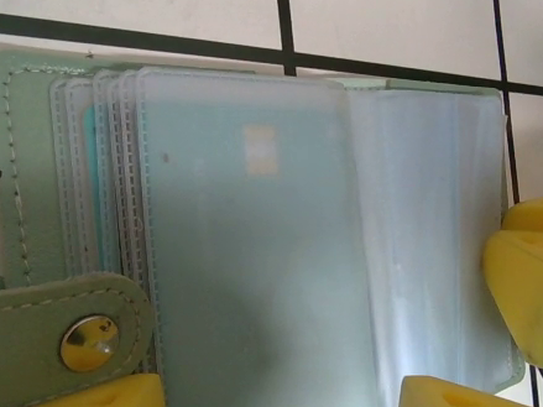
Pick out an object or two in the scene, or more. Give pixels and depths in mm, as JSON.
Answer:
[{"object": "snap strap", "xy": [5, 347], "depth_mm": 75}, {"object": "pale teal credit card", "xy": [240, 291], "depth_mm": 108}]

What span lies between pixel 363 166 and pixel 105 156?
2.63 inches

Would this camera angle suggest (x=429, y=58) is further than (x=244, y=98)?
Yes

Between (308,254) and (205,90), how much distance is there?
0.147 feet

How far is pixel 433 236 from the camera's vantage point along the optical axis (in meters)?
0.146

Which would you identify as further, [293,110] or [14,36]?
[293,110]

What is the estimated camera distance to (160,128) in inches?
4.02

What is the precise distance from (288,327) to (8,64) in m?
0.080

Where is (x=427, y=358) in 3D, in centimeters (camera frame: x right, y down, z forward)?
(4.6, 4.5, 14.1)

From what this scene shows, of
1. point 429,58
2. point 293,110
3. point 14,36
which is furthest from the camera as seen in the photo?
point 429,58

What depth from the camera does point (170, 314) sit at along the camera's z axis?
3.92 inches

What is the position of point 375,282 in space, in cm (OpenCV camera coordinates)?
(2.8, 2.1, 13.1)

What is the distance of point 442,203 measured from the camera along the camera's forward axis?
0.490 ft

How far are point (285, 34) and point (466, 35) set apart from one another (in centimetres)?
8.0

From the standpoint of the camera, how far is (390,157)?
13.9cm

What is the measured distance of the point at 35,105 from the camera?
0.097 metres

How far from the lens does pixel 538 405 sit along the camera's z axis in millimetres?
181

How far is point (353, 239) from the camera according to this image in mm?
127
